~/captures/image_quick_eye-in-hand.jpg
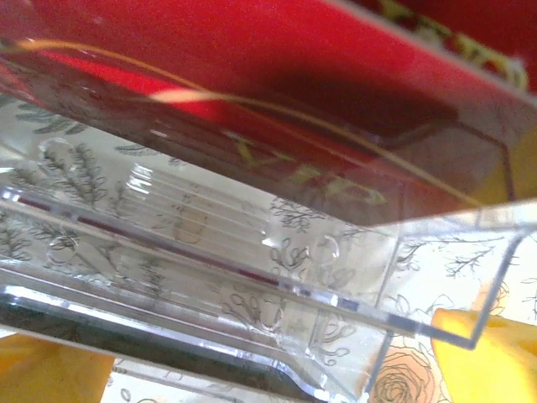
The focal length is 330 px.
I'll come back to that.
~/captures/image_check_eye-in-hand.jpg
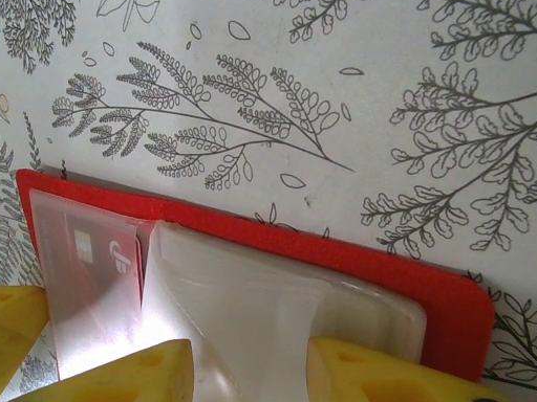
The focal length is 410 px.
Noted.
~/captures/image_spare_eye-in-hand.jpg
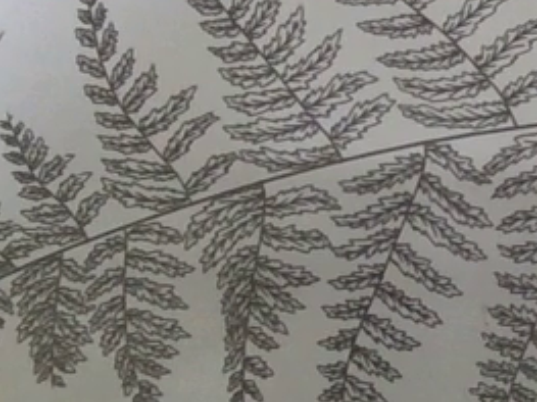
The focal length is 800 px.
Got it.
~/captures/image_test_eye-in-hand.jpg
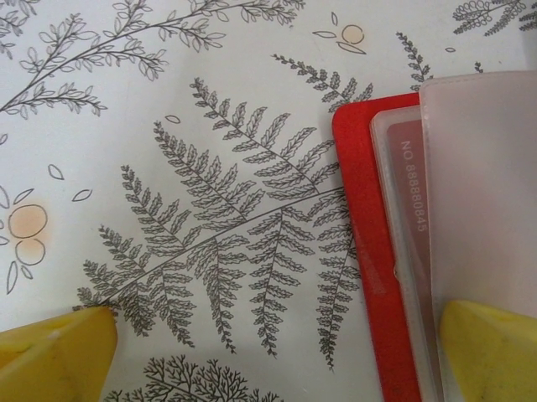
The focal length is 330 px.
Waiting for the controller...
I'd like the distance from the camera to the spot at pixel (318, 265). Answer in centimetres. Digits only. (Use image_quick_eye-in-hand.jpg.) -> 12.5
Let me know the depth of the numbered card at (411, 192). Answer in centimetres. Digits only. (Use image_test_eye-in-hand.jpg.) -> 10.0
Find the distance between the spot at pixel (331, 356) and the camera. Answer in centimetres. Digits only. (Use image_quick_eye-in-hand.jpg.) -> 12.6
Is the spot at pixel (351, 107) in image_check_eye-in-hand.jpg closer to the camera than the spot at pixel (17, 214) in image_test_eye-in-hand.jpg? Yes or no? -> Yes.
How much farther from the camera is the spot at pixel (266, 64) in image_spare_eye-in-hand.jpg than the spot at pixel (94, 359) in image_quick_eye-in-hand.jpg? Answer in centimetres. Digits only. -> 3.1
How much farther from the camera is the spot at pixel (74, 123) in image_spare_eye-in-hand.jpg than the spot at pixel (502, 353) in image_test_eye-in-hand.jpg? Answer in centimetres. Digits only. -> 4.6
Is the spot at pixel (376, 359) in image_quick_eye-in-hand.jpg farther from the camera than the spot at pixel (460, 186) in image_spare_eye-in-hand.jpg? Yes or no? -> Yes.
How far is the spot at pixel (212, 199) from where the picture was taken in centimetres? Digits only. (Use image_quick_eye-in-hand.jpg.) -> 11.7
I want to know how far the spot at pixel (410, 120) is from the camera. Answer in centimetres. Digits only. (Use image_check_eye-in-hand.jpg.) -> 7.9
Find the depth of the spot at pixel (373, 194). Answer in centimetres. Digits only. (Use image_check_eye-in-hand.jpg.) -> 8.6
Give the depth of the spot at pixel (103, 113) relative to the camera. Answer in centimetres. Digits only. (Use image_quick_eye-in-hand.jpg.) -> 11.0
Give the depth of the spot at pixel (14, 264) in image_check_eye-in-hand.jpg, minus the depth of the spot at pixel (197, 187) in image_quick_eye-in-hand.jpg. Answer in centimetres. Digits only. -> 7.0
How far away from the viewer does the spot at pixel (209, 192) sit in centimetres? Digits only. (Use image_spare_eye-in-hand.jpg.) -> 11.2
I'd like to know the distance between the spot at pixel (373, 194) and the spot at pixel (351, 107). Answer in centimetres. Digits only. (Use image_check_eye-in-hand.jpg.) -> 1.8
